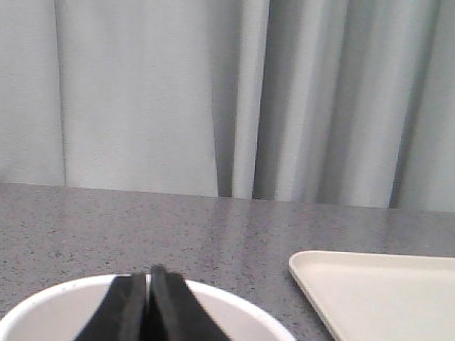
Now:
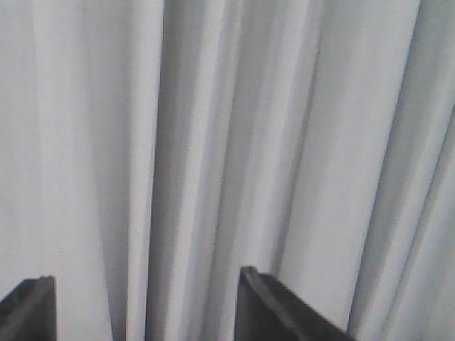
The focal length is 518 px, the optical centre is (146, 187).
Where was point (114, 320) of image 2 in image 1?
[219, 162]
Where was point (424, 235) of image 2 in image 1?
out of view
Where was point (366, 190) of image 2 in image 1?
out of view
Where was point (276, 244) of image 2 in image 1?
[415, 78]
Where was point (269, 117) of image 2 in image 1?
out of view
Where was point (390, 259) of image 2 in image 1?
out of view
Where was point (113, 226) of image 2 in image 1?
[222, 41]
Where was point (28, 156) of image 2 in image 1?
out of view
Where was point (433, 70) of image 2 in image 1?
out of view
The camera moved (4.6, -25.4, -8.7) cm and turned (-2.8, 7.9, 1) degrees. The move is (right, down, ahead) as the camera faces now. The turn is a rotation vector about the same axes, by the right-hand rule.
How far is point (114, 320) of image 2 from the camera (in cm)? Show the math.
Same point in image 1: (219, 162)
Lens distortion: small
Corrected for the turn = (219, 162) rotated by (2.8, -7.9, -1) degrees = (147, 136)
Disparity in y = 136 - 320 = -184 px
Pixels from centre = 136 - 187 = -51 px
Depth = (focal length · move down - pixels from centre · move ahead) / disparity = (518 · (-25.4) - (-51) · (-8.7)) / (-184) = (-13157.2 - 443.7) / (-184) = -13600.9 / (-184) = 73.9 cm
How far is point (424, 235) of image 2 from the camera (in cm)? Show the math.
Same point in image 1: out of view, so can't triangulate
Estimated depth ≈ 75.0 cm
